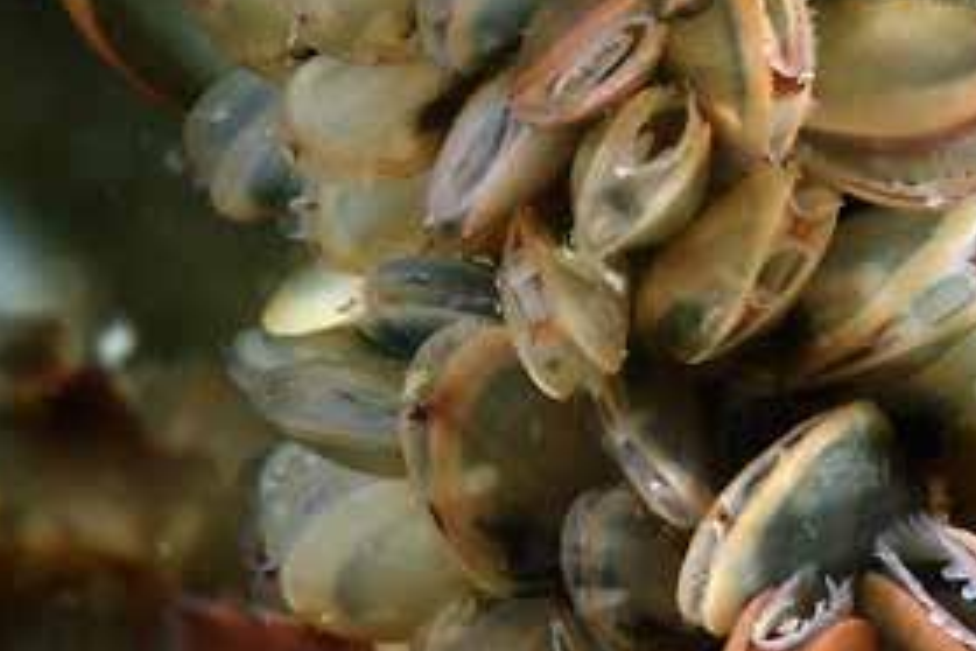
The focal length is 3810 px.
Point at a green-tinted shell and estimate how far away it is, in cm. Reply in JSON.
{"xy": [494, 453], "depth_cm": 17.0}
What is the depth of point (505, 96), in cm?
16.5
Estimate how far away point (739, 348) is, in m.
0.169
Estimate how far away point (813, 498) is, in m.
0.163
